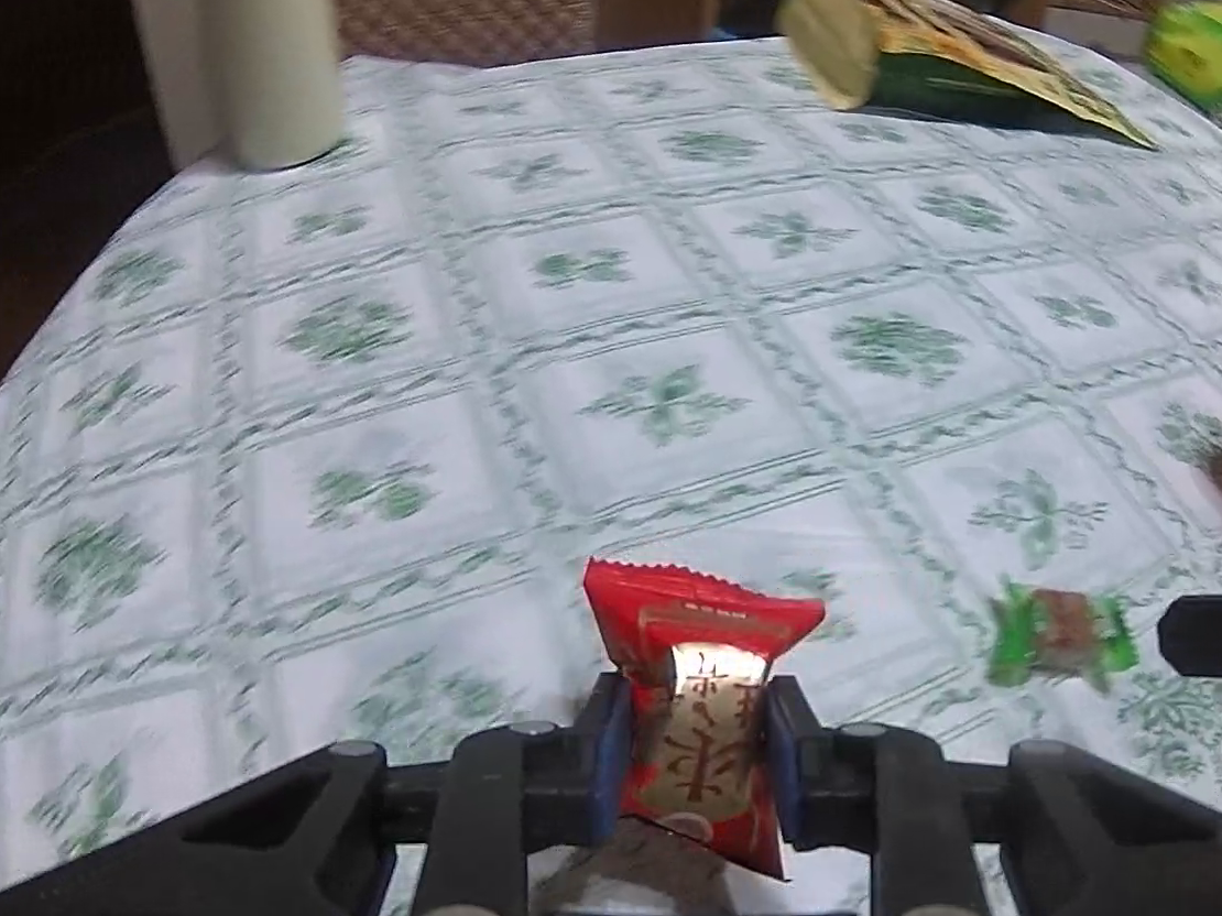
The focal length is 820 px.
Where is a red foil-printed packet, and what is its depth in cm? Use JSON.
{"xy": [697, 643], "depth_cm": 14.5}
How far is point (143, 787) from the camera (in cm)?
17.3
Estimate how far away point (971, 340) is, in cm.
31.2
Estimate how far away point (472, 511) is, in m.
0.24
